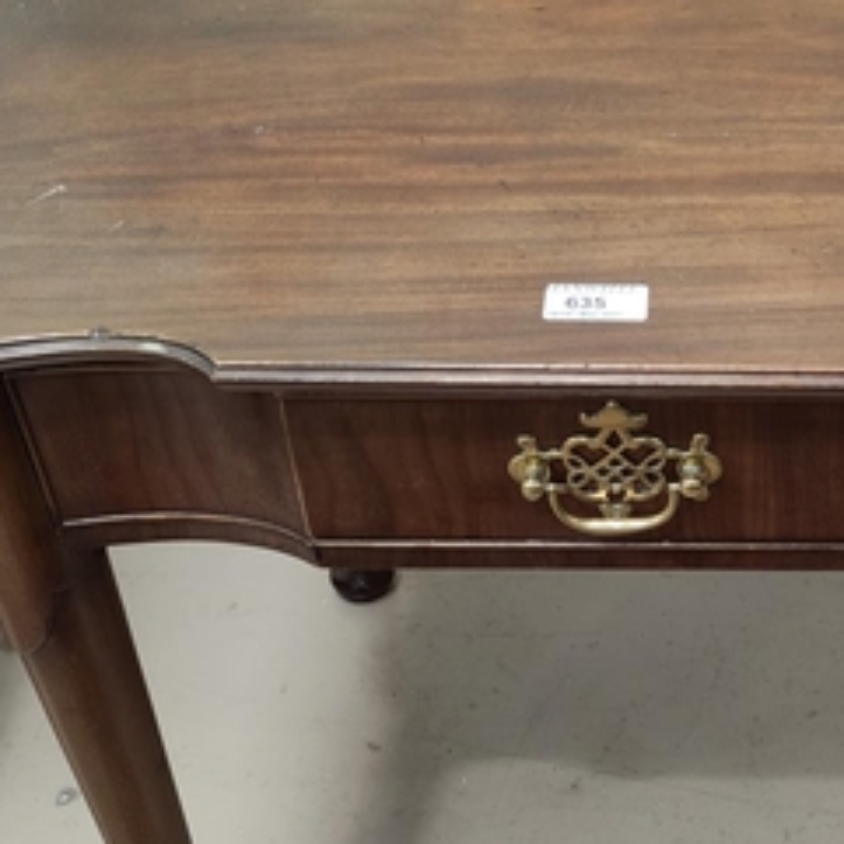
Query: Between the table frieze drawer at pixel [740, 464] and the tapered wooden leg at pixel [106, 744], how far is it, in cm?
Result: approx 37.7 cm
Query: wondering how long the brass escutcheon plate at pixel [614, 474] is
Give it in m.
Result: I'd guess 0.100 m.
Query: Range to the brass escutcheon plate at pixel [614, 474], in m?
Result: Looks like 1.215 m.
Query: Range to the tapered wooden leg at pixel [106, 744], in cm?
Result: It's about 133.7 cm away.
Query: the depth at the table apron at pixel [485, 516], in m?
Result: Roughly 1.250 m from the viewpoint.
